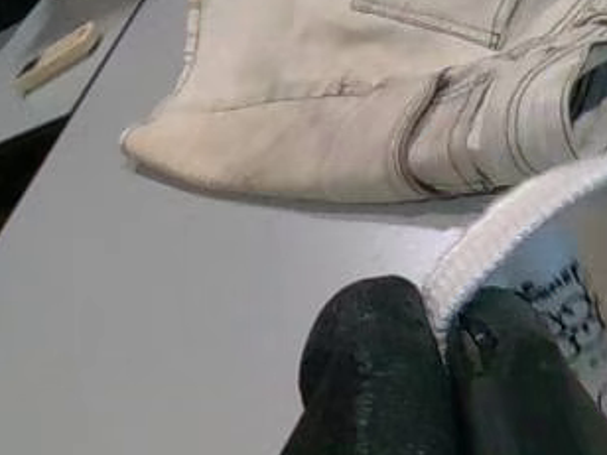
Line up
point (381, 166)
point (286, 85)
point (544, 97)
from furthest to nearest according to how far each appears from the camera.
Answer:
point (286, 85) > point (381, 166) > point (544, 97)

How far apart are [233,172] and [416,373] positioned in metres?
0.498

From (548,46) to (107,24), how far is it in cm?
65.9

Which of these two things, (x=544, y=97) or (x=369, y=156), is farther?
(x=369, y=156)

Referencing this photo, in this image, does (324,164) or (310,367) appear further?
(324,164)

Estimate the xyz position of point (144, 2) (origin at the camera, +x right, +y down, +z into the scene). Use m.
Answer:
(-0.181, -0.257, 0.933)

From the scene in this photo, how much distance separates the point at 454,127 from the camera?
0.413m

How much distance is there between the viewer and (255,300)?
482 mm

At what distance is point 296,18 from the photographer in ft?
1.969

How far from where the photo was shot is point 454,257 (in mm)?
91

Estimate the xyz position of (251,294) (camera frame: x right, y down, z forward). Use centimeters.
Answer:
(-3.1, 4.2, 48.9)

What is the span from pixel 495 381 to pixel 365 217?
0.405 metres

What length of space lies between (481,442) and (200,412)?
0.399 metres

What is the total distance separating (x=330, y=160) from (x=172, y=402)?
0.565ft

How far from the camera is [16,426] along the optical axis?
0.542 m

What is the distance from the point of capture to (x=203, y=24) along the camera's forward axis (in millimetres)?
708

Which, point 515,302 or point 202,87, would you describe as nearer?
point 515,302

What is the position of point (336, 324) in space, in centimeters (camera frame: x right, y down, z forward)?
(0.4, 1.0, 8.3)

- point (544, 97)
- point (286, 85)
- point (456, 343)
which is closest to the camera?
point (456, 343)

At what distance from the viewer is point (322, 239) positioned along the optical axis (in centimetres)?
48.4

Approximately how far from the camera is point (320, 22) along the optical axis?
57.9 cm

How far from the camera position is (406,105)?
46.0 centimetres

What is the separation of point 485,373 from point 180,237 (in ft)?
1.693
